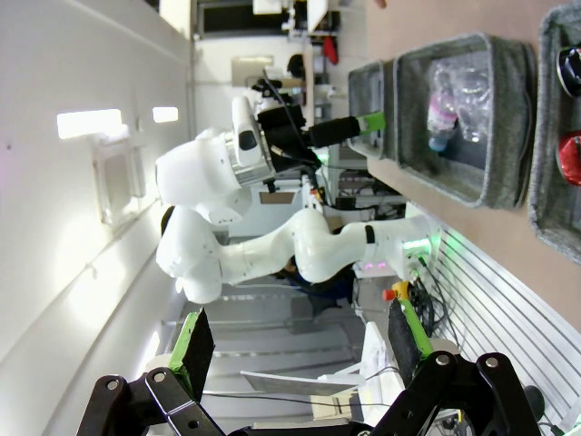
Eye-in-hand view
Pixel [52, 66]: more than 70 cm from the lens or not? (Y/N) Y
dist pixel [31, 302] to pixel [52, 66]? approx. 151 cm
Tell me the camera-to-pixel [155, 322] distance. approx. 326 cm
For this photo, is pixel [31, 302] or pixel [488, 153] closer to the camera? pixel [488, 153]
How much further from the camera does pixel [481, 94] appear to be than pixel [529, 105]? approx. 11 cm
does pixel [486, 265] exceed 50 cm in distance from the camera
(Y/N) Y
